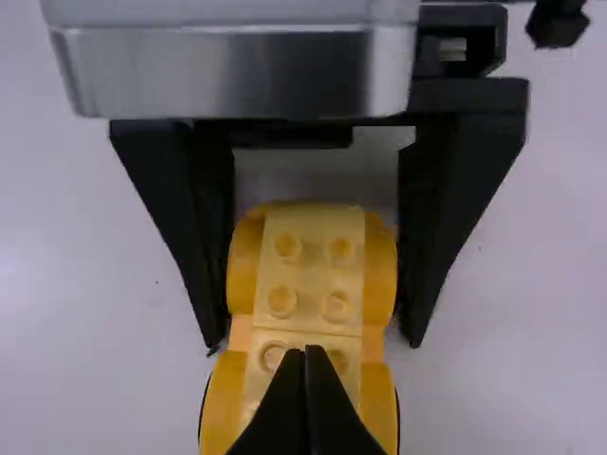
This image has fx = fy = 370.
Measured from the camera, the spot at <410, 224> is 14 cm away.
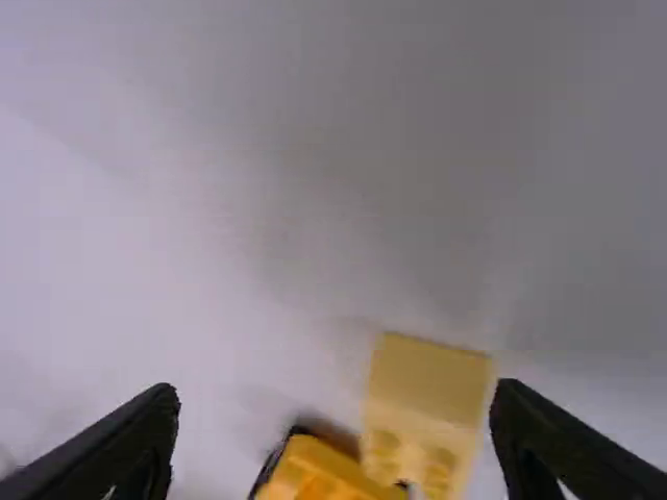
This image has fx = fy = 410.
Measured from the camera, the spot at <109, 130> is 11 cm away.
